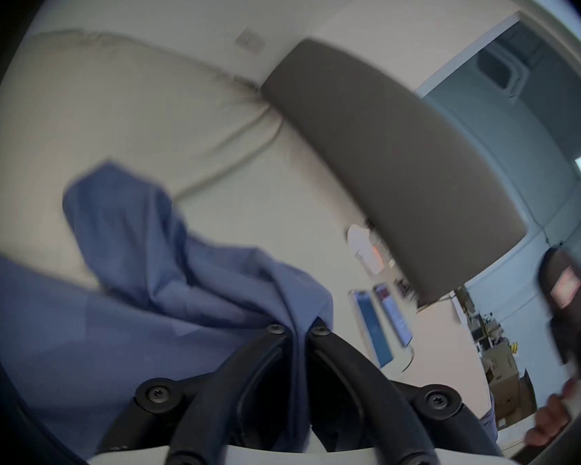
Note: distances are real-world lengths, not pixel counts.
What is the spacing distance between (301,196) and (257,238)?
0.177m

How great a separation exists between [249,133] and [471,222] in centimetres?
69.4

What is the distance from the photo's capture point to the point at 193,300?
0.129m

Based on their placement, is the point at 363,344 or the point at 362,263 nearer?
the point at 363,344

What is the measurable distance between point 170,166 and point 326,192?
1.208ft

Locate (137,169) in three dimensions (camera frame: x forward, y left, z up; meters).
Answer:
(0.166, 0.170, 0.067)

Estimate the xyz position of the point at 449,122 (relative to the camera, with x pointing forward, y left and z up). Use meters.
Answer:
(0.441, -0.532, 0.375)

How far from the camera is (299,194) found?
38.0 cm

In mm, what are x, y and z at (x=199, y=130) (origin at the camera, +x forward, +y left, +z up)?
(283, 158, 172)

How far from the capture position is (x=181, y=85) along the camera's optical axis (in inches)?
13.43

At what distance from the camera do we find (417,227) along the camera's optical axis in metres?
0.566

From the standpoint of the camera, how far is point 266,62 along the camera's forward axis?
3.077 feet

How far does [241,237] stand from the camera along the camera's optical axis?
219 mm

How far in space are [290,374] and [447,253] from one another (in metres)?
0.664

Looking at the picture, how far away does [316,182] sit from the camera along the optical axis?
0.482 metres

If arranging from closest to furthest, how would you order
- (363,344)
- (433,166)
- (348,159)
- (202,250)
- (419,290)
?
(202,250)
(363,344)
(433,166)
(419,290)
(348,159)

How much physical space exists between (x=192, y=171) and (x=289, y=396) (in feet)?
0.819

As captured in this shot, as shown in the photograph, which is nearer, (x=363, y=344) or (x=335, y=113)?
(x=363, y=344)

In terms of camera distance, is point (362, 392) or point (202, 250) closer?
point (362, 392)

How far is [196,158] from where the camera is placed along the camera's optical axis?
24.2cm

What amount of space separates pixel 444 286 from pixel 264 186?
645 millimetres

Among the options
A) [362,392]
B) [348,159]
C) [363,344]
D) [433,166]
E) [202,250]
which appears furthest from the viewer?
[348,159]

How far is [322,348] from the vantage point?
7.3cm
